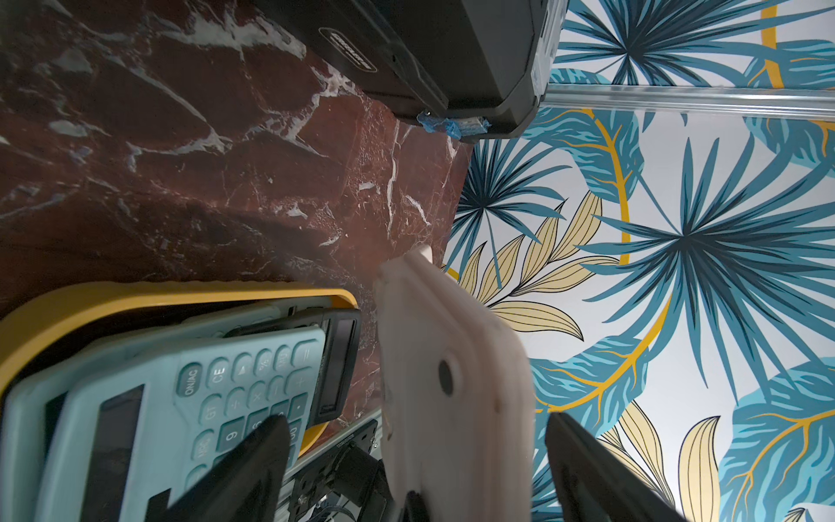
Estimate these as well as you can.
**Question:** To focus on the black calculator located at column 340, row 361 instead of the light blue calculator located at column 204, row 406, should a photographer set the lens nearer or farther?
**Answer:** farther

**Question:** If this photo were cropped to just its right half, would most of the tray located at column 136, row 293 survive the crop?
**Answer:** no

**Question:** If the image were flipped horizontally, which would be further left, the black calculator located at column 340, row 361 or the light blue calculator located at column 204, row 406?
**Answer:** the black calculator

